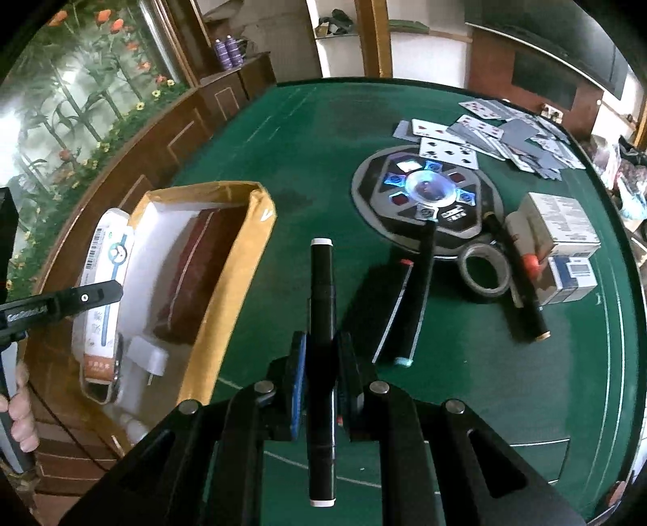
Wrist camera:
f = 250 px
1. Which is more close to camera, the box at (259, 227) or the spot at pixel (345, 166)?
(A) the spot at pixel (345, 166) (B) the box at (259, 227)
B
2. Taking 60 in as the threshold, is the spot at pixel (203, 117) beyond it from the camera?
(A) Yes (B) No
B
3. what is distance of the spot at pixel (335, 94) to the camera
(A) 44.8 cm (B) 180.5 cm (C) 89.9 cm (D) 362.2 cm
A
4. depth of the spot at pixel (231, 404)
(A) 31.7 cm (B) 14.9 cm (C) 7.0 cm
C
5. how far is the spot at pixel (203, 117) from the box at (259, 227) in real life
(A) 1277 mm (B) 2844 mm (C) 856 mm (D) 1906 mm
A
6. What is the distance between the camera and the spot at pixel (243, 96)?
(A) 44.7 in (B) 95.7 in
A
